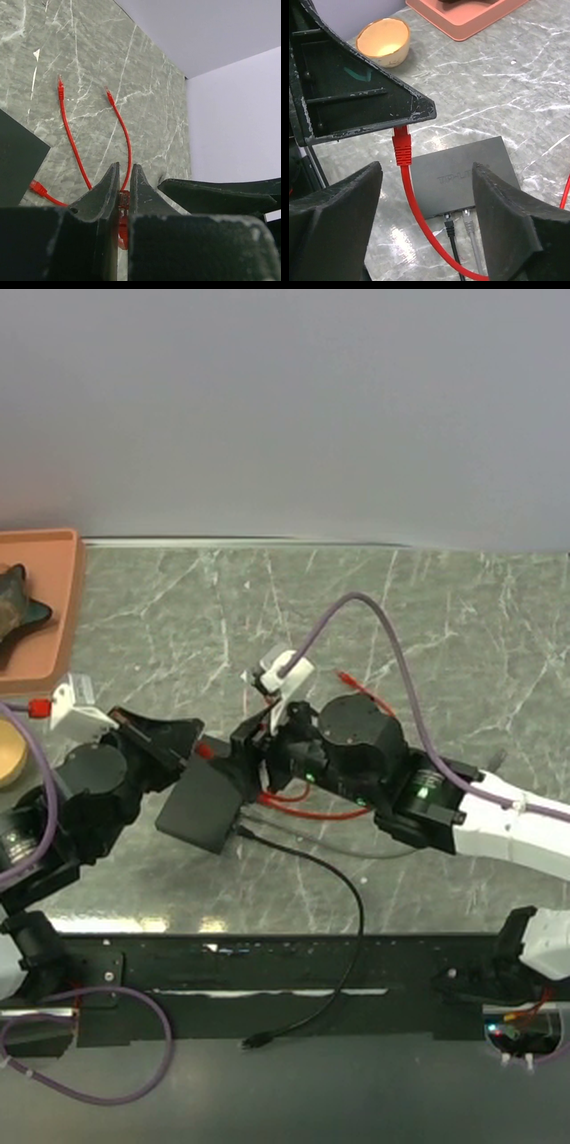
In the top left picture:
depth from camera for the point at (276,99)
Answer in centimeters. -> approximately 74.4 cm
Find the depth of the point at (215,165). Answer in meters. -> approximately 0.812 m
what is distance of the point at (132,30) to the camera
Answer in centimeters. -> approximately 66.0 cm
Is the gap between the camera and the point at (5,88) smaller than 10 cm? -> no
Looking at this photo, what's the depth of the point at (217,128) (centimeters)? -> approximately 84.1 cm
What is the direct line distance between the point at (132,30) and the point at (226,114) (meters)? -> approximately 0.437 m
